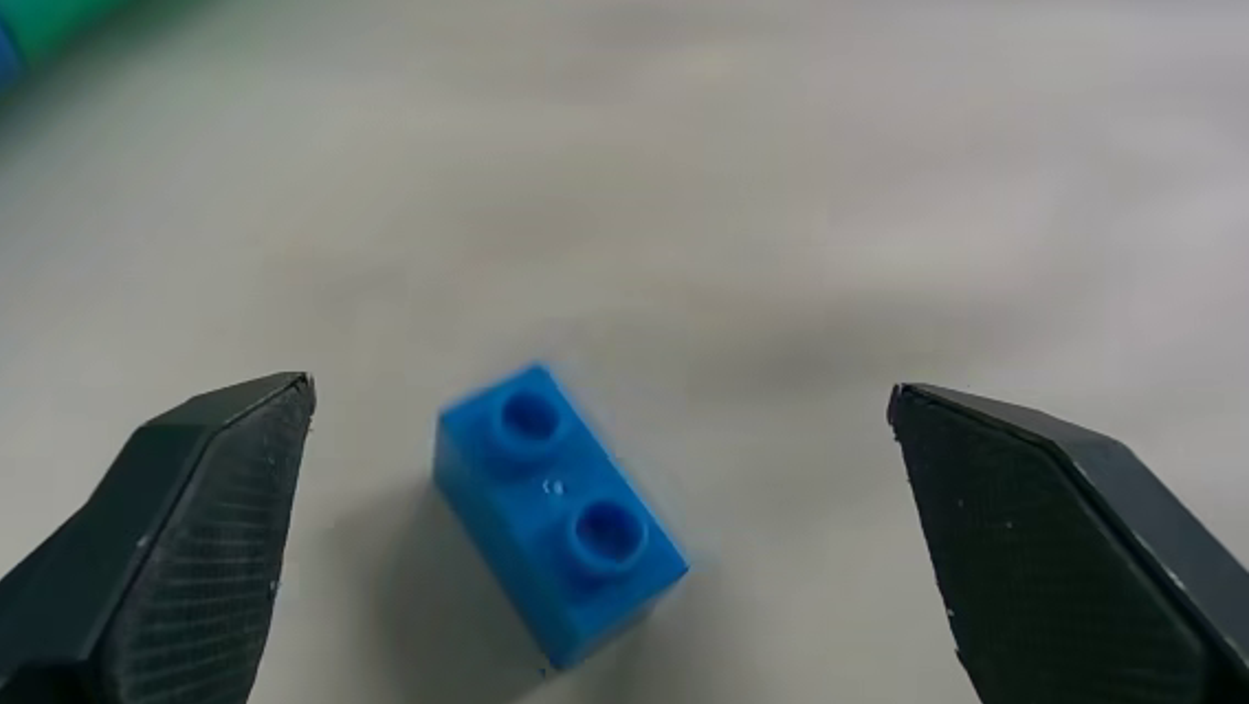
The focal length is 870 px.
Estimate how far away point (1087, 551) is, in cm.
6.7
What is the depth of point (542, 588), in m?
0.11
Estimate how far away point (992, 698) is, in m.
0.08
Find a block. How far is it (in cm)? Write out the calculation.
Pixel: (559, 515)
Edge pixels: (477, 392), (626, 623)
Size in pixels = sqrt((626 - 477)^2 + (623 - 392)^2) = 275 px
Physical size: about 3.5 cm
Depth = focal length * physical size / size in pixels = 870 * 3.5 / 275 = 11.1 cm
